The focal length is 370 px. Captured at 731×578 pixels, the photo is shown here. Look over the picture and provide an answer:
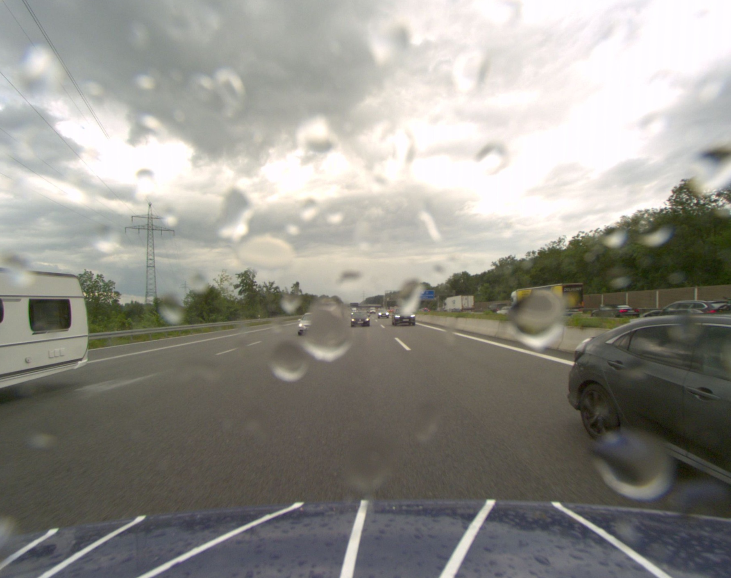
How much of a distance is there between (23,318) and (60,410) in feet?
6.55

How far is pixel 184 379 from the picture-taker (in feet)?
31.3

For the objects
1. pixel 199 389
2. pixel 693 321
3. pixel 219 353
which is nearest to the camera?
pixel 199 389

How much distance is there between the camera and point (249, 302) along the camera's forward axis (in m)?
79.3

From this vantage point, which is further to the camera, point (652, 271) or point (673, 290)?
point (652, 271)

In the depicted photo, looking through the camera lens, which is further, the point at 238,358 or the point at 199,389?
the point at 238,358

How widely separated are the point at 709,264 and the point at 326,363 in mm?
51035

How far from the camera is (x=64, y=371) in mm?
7968

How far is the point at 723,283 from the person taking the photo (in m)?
41.8

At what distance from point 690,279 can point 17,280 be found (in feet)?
197

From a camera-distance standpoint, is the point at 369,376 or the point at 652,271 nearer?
the point at 369,376

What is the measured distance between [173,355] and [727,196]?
60346 millimetres

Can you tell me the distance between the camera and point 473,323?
2263 centimetres

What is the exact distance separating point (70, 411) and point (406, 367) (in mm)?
7496

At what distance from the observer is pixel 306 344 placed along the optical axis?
60.5ft

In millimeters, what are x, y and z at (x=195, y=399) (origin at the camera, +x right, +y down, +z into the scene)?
(-3354, 2183, 7227)

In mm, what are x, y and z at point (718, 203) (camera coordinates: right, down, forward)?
(40791, -9744, 43903)

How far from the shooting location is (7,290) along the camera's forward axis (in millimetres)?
6879

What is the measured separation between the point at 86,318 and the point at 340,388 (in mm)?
6249

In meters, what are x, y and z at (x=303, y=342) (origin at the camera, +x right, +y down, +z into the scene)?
(-3.23, 2.84, 19.30)

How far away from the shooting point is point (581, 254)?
202 feet

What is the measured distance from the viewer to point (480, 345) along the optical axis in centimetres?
1547

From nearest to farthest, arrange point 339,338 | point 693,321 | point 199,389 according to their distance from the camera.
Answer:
point 199,389 < point 693,321 < point 339,338
